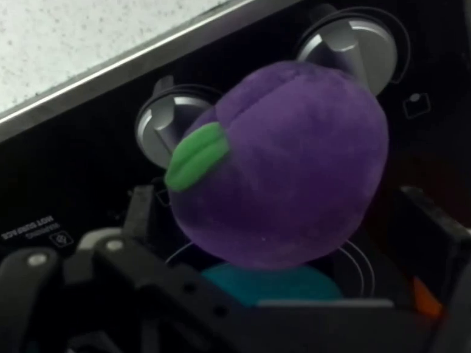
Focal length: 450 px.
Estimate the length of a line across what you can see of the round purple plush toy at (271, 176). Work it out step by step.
Physical span ≈ 7.5 cm
Edge pixels: (231, 262), (323, 67)
Span in the image = √((323 - 231)² + (262 - 67)²) = 216 px
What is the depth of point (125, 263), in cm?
10.8
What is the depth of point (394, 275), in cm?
27.5
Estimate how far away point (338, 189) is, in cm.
14.5
